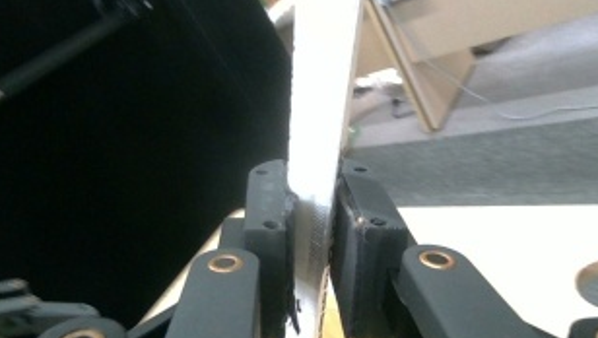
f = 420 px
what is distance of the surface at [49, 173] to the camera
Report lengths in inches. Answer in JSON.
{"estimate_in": 45}

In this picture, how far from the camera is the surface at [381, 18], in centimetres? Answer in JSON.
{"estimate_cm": 153}

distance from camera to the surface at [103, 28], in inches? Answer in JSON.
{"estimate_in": 50}

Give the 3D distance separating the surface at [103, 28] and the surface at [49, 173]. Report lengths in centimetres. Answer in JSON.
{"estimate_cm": 48}

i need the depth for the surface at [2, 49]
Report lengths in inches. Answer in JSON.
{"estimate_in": 43}

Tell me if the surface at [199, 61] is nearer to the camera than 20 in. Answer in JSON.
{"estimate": false}

